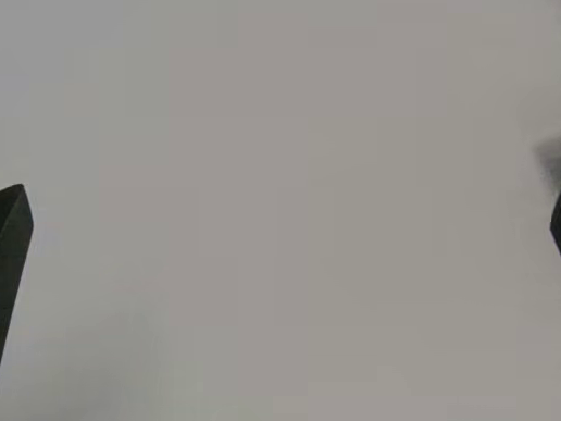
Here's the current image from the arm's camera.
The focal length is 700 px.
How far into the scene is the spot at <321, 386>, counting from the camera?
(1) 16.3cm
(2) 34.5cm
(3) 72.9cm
2
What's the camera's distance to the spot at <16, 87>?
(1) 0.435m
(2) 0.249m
1
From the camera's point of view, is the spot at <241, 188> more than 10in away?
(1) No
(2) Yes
2
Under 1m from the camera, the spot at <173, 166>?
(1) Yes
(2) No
1
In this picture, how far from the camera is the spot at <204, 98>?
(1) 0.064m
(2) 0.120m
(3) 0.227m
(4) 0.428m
4
